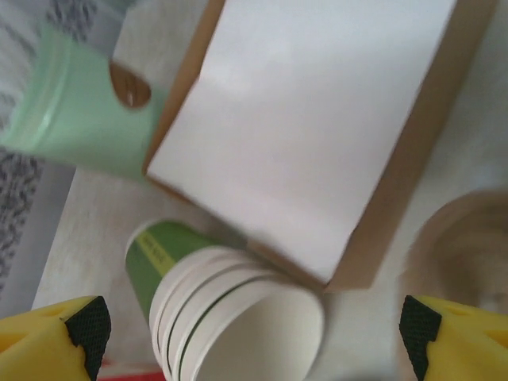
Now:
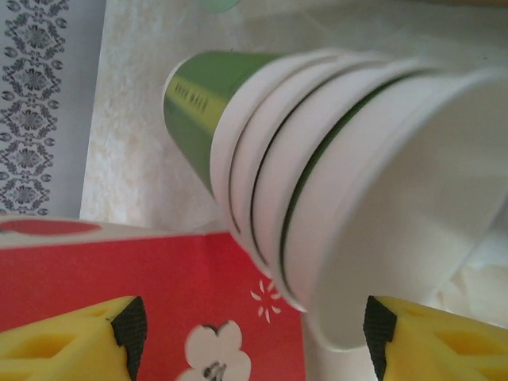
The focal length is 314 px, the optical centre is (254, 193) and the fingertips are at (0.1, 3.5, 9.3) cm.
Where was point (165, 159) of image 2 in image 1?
[113, 290]
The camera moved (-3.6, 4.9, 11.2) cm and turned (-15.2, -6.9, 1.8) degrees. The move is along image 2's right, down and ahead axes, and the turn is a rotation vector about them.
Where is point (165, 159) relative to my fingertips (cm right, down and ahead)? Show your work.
In image 1: (113, 290)
Lens distortion: small
Corrected for the turn = (113, 290) rotated by (15.2, 6.9, -1.8) degrees = (163, 205)
Shift in y = 205 - 159 = 46 px
Pixels from centre = 205 - 193 = 12 px
Depth = (focal length · move down - pixels from centre · move ahead) / shift = (314 · 4.9 - 12 · 11.2) / 46 = (1538.6 - 134.4) / 46 = 1404.2 / 46 = 30.5 cm
Right of the camera = (x - centre x) · depth / focal length = (165 - 254) · 30.5 / 314 = -8.6 cm
Down from the camera = (y - centre y) · depth / focal length = (159 - 193) · 30.5 / 314 = -3.3 cm
From the fingertips = (right, down, depth) - fingertips = (-8.6, -3.3, 30.5) - (0.1, 3.5, 9.3) = (-8.7, -6.8, 21.2) cm
If I closed now, would that point be between the fingertips? no
